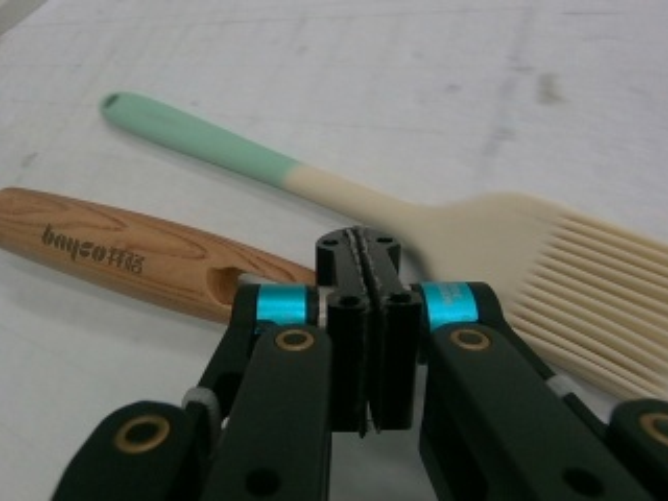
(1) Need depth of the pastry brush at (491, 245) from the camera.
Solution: 4.0 in
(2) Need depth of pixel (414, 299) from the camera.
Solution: 2.9 in
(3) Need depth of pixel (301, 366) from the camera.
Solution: 2.4 in
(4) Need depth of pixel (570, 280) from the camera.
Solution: 3.7 in
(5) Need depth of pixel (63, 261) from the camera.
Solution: 5.0 in
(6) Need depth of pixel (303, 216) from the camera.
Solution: 5.1 in
